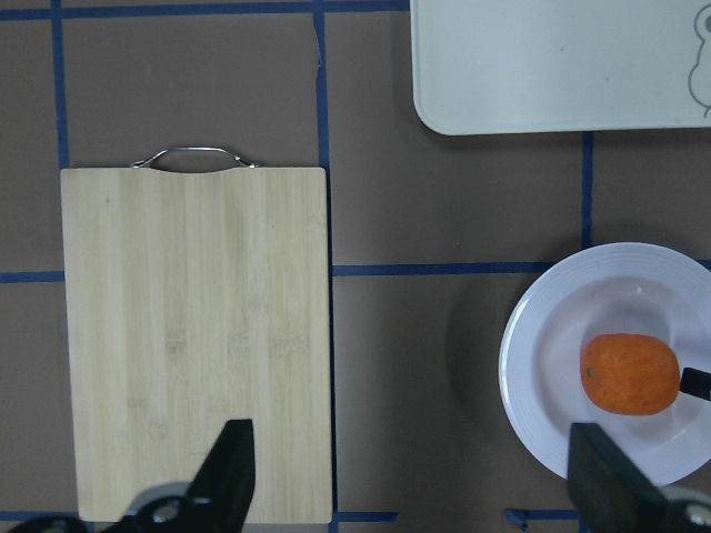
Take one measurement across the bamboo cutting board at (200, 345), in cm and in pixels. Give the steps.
Real size ≈ 24.5 cm
Edges: (69, 348), (329, 343)
Apparent size = √((329 − 69)² + (348 − 343)²) = 260 px
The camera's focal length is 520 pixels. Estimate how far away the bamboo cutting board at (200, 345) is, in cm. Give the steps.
Depth = focal length × real size / apparent size = 520 × 24.5 / 260 = 49.0 cm
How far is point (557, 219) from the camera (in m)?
0.477
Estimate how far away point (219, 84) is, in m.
0.473
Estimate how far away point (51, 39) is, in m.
0.473
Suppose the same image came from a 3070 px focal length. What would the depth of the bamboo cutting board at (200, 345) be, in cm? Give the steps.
Depth = focal length × real size / apparent size = 3070 × 24.5 / 260 = 289.3 cm
